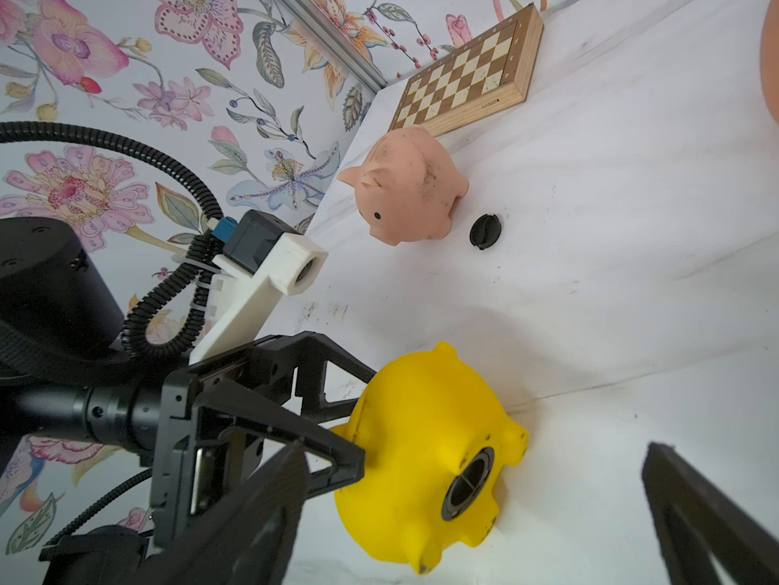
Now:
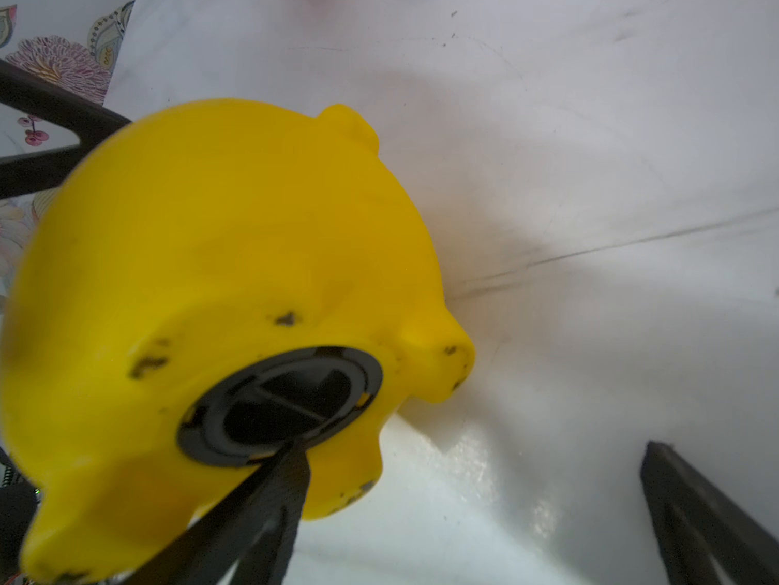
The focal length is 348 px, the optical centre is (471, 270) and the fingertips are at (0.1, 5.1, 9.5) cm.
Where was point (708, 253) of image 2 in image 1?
[609, 397]
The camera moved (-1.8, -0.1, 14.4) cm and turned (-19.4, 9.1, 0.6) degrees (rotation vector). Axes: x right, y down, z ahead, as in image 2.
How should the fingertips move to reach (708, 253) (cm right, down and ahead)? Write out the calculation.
Same point in image 1: (609, 397)
Lens distortion: small
With the camera's turn undone = (609, 397) rotated by (19.4, -9.1, -0.6) degrees = (543, 270)
Shift in x = 543 - 708 = -165 px
Pixels from centre = 543 - 471 = 72 px
Depth = (focal length × move right - pixels from centre × move ahead) / shift = (348 × (-1.8) - 72 × 14.4) / (-165) = (-626.4 - 1036.8) / (-165) = -1663.2 / (-165) = 10.1 cm
Right of the camera = (x - centre x) × depth / focal length = (708 - 471) × 10.1 / 348 = 6.9 cm
Down from the camera = (y - centre y) × depth / focal length = (253 - 270) × 10.1 / 348 = -0.5 cm
From the fingertips = (right, down, depth) - fingertips = (6.9, -0.5, 10.1) - (0.1, 5.1, 9.5) = (6.8, -5.6, 0.6) cm
Between the fingers? no
